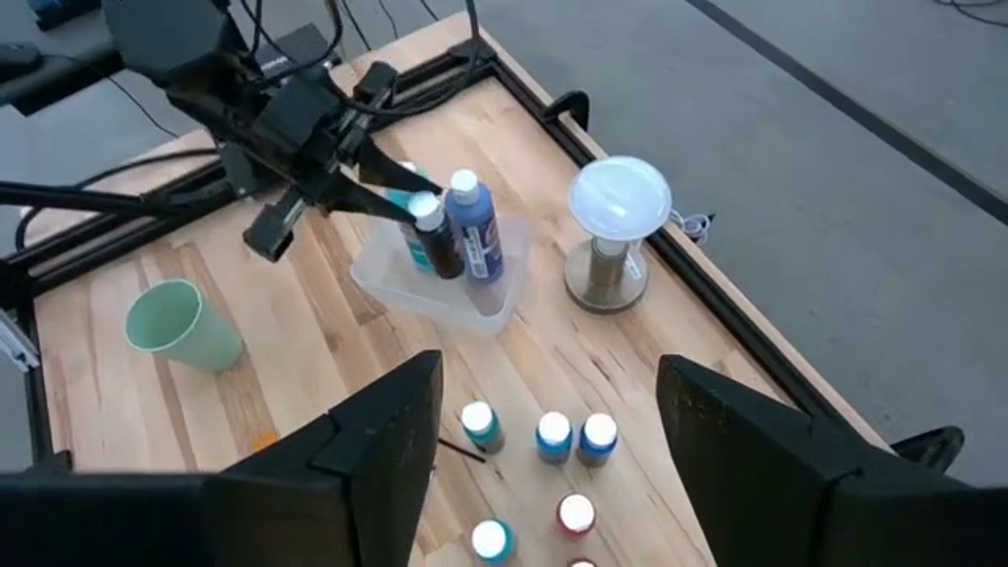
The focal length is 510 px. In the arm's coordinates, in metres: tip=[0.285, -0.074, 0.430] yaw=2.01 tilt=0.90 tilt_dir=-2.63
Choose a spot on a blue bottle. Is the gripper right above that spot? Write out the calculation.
Blue bottle: at (470, 221)
Going straight down, the gripper lands at: (557, 540)
Error right in the picture ≈ -0.076 m
Error up in the picture ≈ 0.281 m
Picture right, in the arm's axes = (cos(yaw), sin(yaw)) = (cos(2.01), sin(2.01)) = (-0.425, 0.905)
Picture up, in the arm's axes = (-sin(yaw), cos(yaw)) = (-0.905, -0.425)
Move = error right × picture right + error up × picture up = -0.076 × (-0.425, 0.905) + 0.281 × (-0.905, -0.425) = (-0.222, -0.188) m
New position = tip + move = (0.285, -0.074) + (-0.222, -0.188) = (0.063, -0.262) m
Distance to move = √((-0.222)² + (-0.188)²) = 0.291 m
Lined up (within 0.02 m)? 0.291 ≥ 0.02, so no
